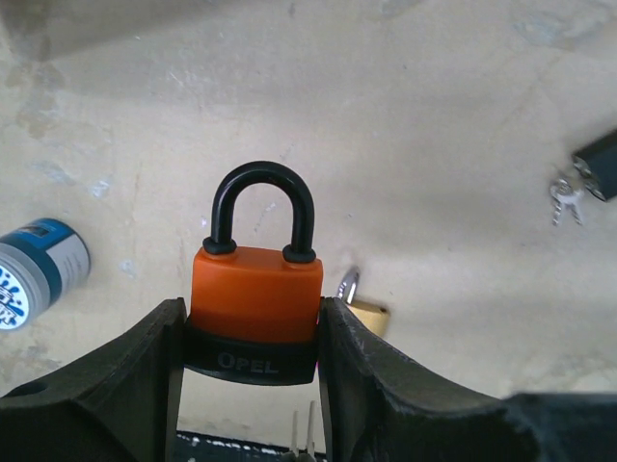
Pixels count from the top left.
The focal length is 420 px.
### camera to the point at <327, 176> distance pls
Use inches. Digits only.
11.2

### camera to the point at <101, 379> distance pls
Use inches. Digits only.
2.9

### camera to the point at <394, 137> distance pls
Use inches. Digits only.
10.6

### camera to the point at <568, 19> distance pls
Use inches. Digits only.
9.3

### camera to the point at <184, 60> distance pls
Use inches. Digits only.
10.5

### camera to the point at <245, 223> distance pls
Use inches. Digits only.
12.0

